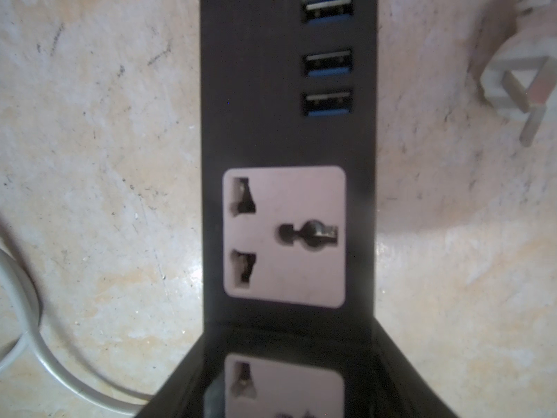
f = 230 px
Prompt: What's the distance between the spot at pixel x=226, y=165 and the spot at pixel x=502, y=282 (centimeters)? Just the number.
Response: 15.6

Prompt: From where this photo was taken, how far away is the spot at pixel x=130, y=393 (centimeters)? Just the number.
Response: 20.2

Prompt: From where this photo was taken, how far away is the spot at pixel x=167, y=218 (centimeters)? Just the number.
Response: 14.5

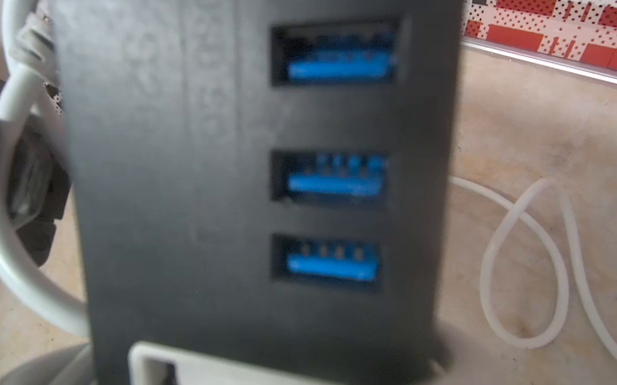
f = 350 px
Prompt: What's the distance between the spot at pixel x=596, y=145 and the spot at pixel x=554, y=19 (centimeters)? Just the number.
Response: 18.1

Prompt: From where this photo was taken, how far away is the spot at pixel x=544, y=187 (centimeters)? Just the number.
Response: 37.0

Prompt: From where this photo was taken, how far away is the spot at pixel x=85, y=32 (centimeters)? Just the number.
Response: 4.6

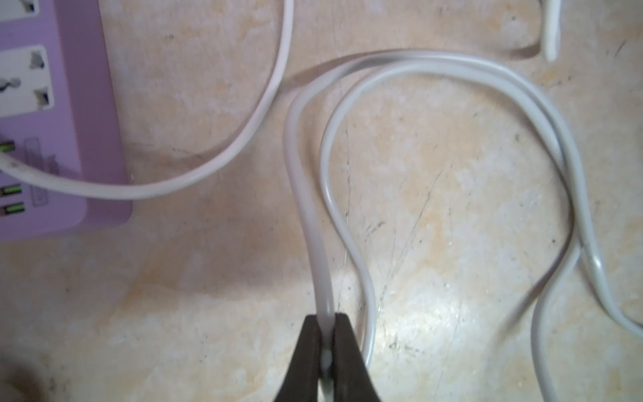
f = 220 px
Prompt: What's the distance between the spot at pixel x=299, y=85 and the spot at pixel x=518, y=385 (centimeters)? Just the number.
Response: 25.8

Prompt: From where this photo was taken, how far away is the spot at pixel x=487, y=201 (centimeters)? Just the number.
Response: 16.8

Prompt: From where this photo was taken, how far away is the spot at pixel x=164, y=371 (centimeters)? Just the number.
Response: 14.8

